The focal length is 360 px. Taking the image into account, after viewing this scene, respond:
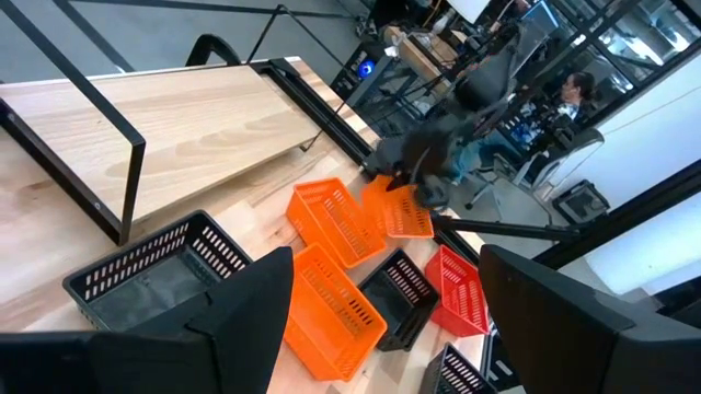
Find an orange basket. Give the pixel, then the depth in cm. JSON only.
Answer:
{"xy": [333, 306], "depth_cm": 51.4}

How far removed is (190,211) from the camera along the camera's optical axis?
1.546ft

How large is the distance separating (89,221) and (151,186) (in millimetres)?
73

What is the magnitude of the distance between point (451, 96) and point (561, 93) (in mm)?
3013

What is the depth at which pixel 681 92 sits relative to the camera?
333.5 centimetres

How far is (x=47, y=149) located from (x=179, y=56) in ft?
6.462

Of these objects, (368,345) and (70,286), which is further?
(368,345)

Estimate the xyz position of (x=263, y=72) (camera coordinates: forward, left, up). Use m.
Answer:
(0.794, 0.203, 0.287)

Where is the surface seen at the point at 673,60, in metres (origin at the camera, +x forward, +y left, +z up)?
(3.307, -3.004, 1.317)

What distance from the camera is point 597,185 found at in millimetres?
3776

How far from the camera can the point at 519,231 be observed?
0.740 metres

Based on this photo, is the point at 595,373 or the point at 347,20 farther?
the point at 347,20

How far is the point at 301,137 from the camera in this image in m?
0.661

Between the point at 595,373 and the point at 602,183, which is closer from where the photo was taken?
the point at 595,373

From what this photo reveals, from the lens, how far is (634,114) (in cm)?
346.7

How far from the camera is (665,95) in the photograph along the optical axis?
3367 mm

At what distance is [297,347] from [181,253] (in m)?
0.180

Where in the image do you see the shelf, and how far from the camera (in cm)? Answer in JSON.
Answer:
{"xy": [164, 130], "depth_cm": 46.6}

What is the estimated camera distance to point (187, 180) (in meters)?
0.442

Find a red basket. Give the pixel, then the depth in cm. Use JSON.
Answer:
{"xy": [455, 290], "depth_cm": 73.9}

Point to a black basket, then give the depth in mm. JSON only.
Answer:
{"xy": [153, 273], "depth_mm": 392}
